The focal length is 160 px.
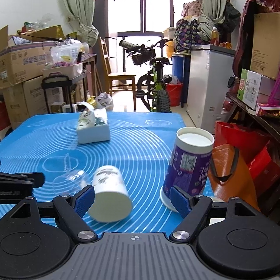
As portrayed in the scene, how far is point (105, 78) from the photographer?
5.989ft

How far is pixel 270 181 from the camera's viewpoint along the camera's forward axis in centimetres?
55.1

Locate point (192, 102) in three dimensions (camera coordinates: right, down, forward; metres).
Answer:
(0.568, -0.407, 1.650)

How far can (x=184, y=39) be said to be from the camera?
63.27 inches

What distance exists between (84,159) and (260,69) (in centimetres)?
100.8

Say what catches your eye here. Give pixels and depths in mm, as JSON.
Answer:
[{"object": "white paper cup", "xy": [111, 194], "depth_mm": 200}, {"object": "purple paper cup", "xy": [188, 166], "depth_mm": 204}]

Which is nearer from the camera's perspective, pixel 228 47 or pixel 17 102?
pixel 17 102

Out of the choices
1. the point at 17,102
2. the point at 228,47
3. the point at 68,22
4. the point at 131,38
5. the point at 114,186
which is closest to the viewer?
the point at 114,186

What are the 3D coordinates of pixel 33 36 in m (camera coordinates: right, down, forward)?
(-0.769, -0.785, 0.801)

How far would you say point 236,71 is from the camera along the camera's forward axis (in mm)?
957

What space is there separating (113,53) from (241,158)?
94.10 inches

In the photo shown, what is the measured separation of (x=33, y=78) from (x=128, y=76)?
1.22 metres

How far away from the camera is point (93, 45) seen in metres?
1.54

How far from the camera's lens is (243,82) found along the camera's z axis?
0.81 metres

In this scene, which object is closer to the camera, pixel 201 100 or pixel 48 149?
pixel 48 149

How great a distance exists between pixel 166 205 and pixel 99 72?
1.90 m

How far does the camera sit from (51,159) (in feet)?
1.17

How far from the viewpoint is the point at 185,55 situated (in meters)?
1.77
